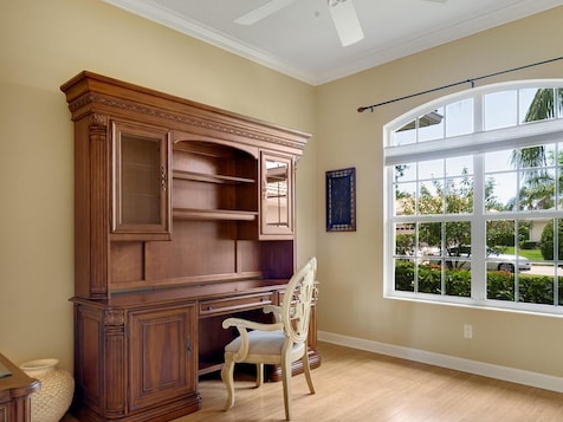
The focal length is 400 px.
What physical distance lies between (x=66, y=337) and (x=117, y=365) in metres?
0.67

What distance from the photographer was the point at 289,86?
187 inches

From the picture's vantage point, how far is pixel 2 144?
2860 mm

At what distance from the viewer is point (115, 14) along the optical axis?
3.42m

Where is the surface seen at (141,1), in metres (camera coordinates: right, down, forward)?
(-1.11, -1.68, 3.49)

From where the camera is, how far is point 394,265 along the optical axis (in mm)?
4224

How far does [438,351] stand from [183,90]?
3.39m

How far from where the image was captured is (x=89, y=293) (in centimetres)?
289

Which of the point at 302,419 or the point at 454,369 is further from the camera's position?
the point at 454,369

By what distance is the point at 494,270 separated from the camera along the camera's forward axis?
11.4 feet

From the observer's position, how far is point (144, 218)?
3.04m

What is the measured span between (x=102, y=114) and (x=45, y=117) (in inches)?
19.0

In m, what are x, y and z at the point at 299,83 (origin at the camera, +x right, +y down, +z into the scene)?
(0.23, -1.49, 4.86)

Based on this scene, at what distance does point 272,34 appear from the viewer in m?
3.98

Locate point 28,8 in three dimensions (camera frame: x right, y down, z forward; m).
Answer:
(-1.70, -1.36, 3.00)

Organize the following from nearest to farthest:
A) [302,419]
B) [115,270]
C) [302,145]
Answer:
[302,419] < [115,270] < [302,145]

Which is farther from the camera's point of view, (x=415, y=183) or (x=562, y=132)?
(x=415, y=183)

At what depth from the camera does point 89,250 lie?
2888 millimetres

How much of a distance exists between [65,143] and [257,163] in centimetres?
149

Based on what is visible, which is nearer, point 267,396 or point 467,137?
point 267,396

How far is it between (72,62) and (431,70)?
306 centimetres

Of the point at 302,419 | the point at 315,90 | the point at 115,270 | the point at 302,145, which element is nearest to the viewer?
the point at 302,419

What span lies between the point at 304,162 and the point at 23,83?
109 inches
